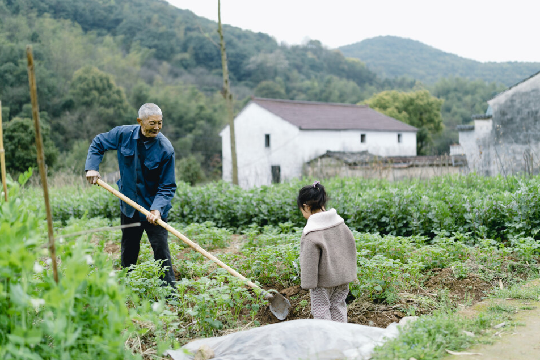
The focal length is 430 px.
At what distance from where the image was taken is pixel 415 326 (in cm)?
259

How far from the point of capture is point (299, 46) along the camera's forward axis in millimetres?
64117

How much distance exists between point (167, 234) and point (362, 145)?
25.7 m

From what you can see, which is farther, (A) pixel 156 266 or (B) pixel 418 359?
(A) pixel 156 266

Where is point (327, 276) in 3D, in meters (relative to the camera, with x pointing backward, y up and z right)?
(-3.07, -0.69, 0.41)

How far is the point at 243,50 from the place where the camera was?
50348 mm

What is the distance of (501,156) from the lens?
640 inches

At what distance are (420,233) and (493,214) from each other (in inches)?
34.5

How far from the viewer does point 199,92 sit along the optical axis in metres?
42.6

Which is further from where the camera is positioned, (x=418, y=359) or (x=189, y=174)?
(x=189, y=174)

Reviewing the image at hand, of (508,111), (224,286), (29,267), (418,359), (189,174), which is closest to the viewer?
(29,267)

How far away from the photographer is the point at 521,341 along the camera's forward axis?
254 centimetres

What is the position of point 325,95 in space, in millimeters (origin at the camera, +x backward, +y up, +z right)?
(-48752, 9621, 6359)

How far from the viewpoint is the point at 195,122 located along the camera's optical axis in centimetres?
3824

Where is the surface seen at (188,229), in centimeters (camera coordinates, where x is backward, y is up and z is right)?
(-563, -65, -107)

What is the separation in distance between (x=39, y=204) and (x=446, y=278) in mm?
6558

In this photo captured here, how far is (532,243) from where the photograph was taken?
4143 mm

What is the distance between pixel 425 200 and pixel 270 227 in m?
2.09

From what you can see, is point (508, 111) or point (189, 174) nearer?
point (508, 111)

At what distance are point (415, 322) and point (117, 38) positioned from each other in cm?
5020

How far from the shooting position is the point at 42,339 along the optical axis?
6.99 feet

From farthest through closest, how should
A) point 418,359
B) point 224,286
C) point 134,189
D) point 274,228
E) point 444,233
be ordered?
point 274,228 > point 444,233 > point 134,189 > point 224,286 > point 418,359

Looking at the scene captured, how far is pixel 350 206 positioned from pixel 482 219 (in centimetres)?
174
